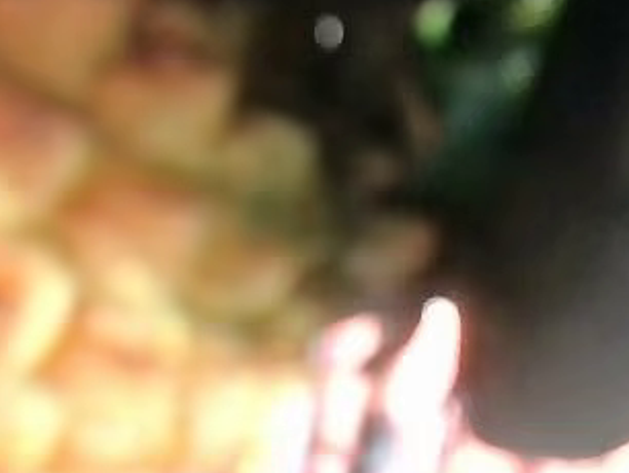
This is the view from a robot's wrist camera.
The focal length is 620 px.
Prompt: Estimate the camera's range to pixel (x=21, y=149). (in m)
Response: 0.071 m

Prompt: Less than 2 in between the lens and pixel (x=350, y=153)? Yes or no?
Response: no

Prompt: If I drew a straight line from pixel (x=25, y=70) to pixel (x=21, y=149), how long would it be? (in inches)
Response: 0.4 in

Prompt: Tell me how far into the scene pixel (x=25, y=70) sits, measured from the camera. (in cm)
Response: 7.3 cm

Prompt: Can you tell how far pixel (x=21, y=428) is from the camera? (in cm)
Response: 7.7 cm

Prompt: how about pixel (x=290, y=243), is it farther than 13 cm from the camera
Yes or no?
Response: no

